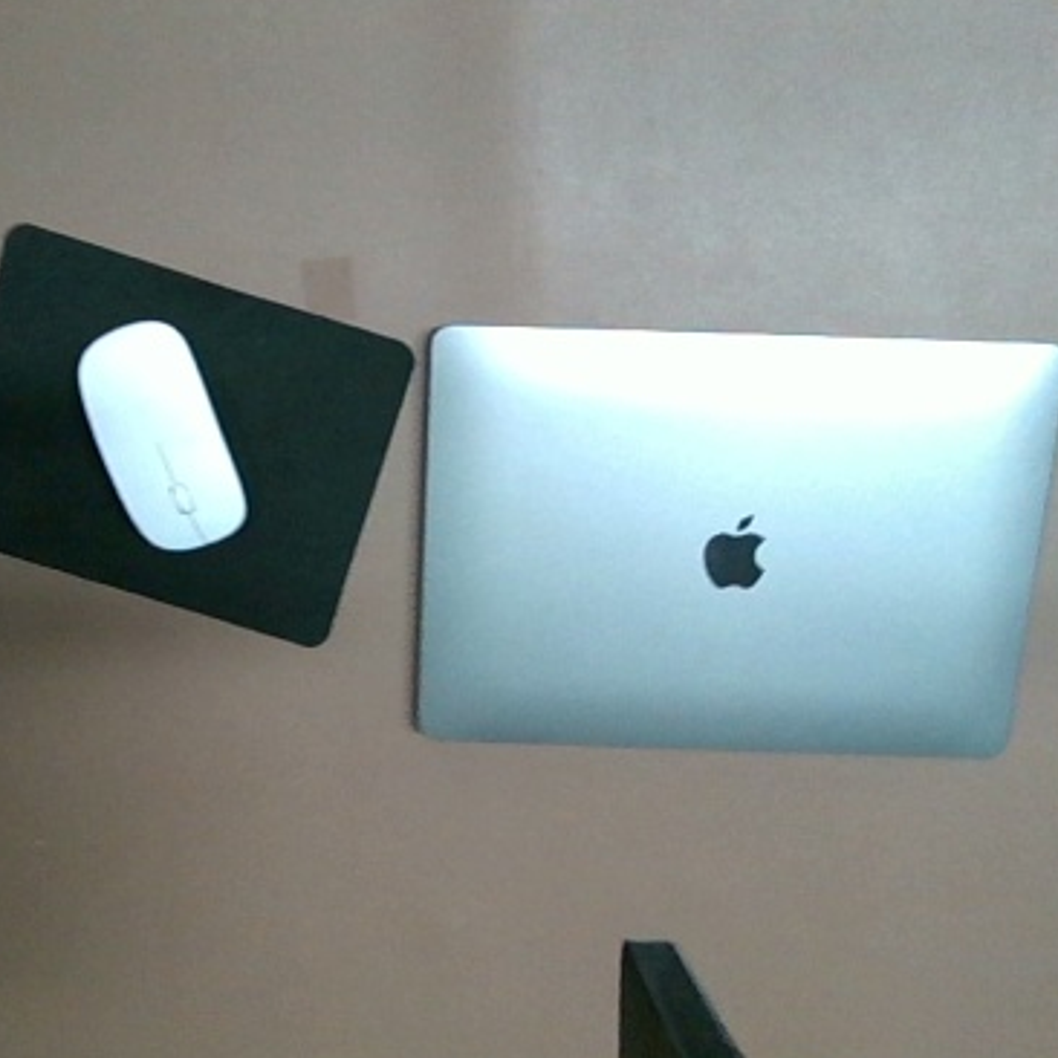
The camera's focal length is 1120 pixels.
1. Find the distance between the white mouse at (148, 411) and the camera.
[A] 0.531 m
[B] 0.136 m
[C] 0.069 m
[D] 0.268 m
A
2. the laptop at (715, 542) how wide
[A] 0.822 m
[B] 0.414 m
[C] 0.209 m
C
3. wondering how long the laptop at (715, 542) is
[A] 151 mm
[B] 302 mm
B
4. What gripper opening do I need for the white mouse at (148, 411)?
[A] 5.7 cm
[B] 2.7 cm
A
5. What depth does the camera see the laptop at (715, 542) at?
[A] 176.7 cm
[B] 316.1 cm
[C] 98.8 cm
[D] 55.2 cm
D
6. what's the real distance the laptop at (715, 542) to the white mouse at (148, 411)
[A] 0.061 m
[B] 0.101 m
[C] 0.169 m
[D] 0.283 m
D
